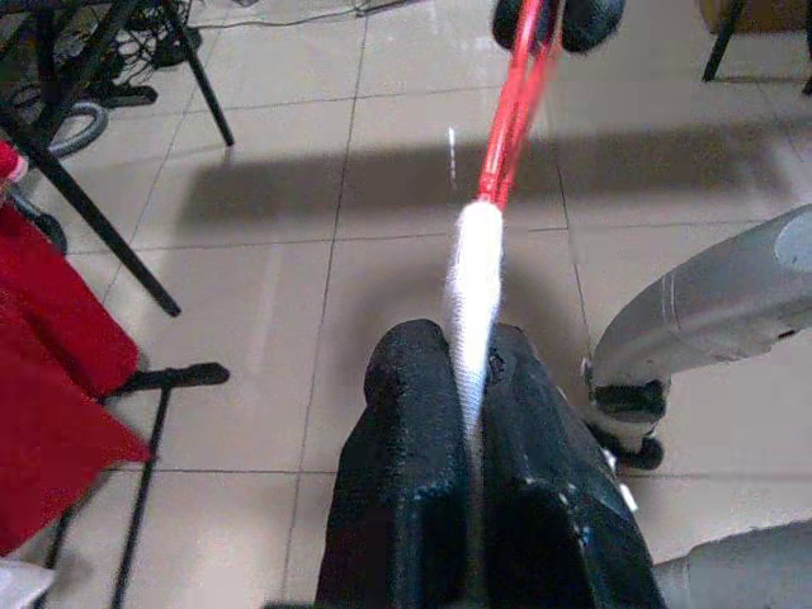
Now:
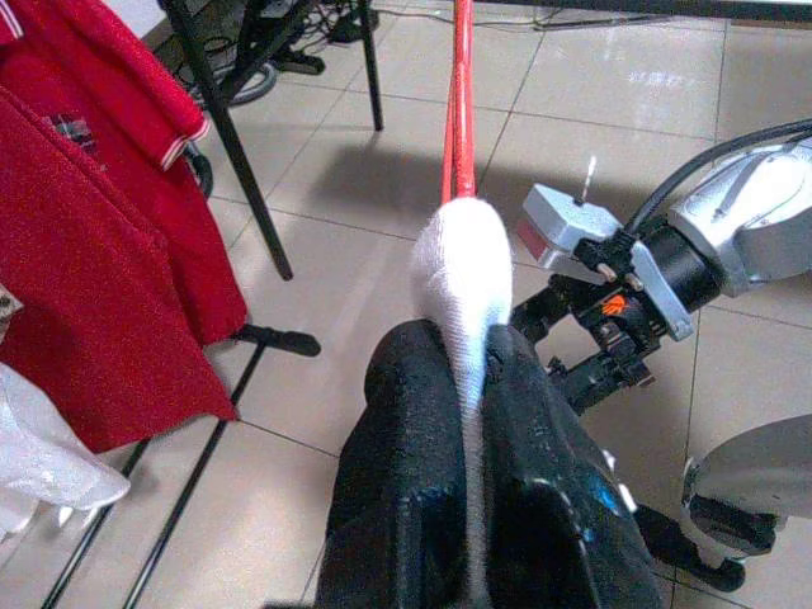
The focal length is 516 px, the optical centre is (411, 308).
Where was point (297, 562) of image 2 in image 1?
[264, 587]
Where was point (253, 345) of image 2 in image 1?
[157, 389]
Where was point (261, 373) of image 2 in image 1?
[174, 414]
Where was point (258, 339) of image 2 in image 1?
[161, 381]
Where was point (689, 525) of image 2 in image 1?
[603, 419]
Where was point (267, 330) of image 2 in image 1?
[168, 370]
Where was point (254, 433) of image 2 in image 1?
[184, 477]
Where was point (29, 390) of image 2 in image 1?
out of view
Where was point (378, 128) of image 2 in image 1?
[230, 143]
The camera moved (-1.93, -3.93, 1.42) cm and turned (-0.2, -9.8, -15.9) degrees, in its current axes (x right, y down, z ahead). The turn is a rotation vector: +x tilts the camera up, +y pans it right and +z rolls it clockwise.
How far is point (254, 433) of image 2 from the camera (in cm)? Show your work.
In image 1: (184, 477)
Lens distortion: small
Corrected for the turn = (184, 477) rotated by (0.2, 9.8, 15.9) degrees = (248, 412)
Shift in y = 412 - 433 = -21 px
Pixels from centre = 412 - 308 = 104 px
Depth = (focal length * move down - pixels from centre * move ahead) / shift = (516 * (-3.93) - 104 * 1.42) / (-21) = (-2027.88 - 147.68) / (-21) = -2175.56 / (-21) = 103.6 cm
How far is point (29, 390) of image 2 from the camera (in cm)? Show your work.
In image 1: out of view, so can't triangulate
Depth by eye ≈ 61.3 cm
